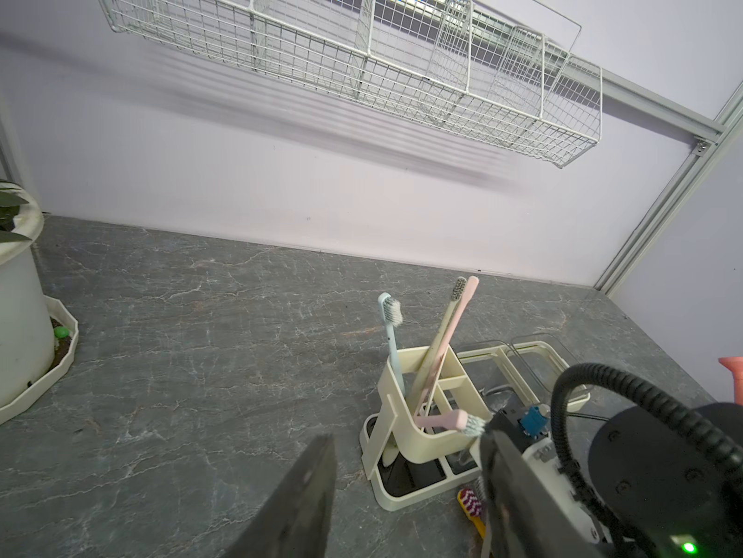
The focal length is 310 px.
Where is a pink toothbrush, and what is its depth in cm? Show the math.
Pixel: (425, 400)
Edges: (419, 414), (473, 276)
Span in the image = √((473 - 419)² + (414 - 276)²) = 148 px
Actual span ≈ 12.5 cm
Depth = focal length · actual span / span in the image = 310 · 12.5 / 148 = 26.2 cm
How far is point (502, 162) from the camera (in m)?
0.61
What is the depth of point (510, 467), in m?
0.08
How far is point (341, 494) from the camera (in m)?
0.28
